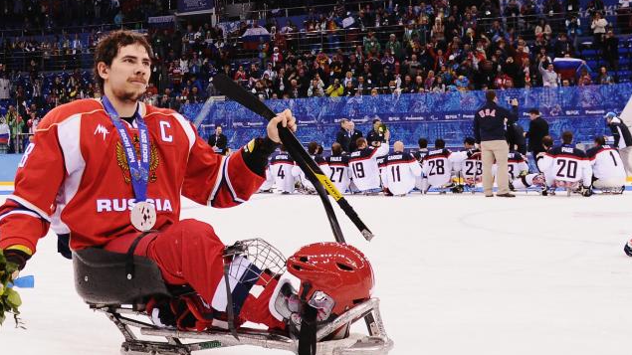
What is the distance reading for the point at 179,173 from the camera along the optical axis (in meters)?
2.61

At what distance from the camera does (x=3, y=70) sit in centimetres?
2285

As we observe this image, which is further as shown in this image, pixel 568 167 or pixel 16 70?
pixel 16 70

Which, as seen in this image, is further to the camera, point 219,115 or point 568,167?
point 219,115

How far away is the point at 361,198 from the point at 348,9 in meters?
11.2

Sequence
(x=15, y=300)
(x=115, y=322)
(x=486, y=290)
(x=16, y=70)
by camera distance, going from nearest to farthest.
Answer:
(x=15, y=300) → (x=115, y=322) → (x=486, y=290) → (x=16, y=70)

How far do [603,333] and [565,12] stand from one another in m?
16.2

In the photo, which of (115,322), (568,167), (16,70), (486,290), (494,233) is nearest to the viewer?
(115,322)

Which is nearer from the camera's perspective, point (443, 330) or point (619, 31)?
point (443, 330)

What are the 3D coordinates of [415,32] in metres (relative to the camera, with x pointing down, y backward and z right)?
(-3.59, -18.18, 2.46)

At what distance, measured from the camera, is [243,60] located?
21.0 meters

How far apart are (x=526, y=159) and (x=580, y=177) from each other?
5.65ft

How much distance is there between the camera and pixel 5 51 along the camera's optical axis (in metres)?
23.9

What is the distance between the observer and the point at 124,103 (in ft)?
8.33

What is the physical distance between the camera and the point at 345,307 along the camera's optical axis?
6.70 ft

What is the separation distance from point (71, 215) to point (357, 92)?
516 inches

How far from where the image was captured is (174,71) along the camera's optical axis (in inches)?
819

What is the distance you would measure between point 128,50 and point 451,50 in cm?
1511

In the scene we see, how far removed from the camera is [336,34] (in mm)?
19810

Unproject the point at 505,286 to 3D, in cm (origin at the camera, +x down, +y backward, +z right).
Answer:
(56, -384, 98)

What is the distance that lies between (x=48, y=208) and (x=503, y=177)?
9.55 meters

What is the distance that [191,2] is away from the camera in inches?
959

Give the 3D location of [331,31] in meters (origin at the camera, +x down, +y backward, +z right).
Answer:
(-3.96, -19.88, 0.43)
